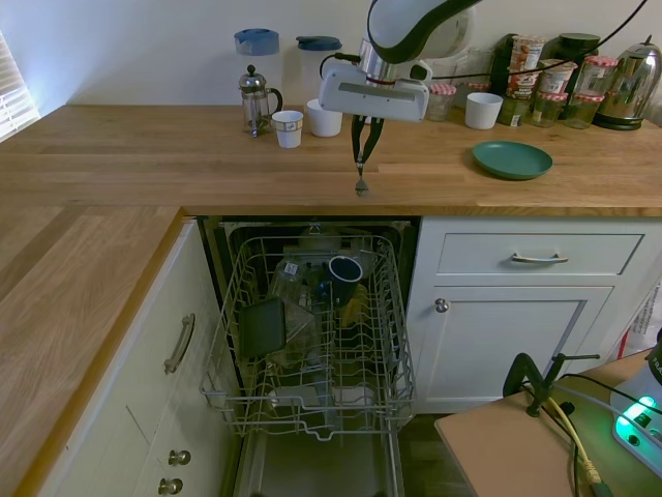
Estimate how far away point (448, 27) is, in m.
0.570
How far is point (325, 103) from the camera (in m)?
0.736
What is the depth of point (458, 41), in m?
0.607
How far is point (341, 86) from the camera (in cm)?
72.3
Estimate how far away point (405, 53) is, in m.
0.556
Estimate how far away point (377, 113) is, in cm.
75.6
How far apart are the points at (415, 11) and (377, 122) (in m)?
0.263
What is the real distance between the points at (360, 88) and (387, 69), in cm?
6.2
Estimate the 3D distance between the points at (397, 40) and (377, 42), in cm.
3.3
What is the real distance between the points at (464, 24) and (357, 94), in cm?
20.8
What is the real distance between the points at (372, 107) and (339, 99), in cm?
6.3
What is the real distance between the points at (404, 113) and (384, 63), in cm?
11.0
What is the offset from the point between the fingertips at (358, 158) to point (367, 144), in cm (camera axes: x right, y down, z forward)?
1.6, -2.2, -3.0
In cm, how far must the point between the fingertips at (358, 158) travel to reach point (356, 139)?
4.9
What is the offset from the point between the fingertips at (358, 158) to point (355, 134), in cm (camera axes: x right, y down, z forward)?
-0.9, -3.8, -4.5
